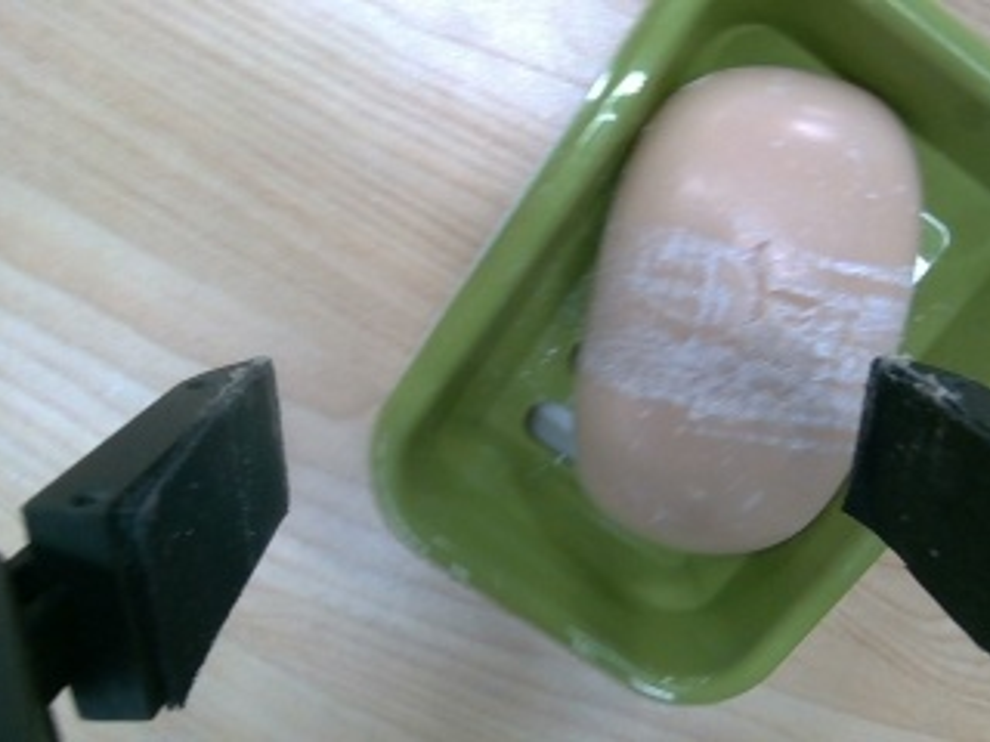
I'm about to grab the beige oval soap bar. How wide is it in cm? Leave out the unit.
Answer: 5.0
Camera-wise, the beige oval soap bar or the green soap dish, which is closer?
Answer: beige oval soap bar
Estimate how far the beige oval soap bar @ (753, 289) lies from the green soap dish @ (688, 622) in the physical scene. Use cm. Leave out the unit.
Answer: 7.1
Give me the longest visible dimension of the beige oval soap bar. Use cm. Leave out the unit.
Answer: 8.5
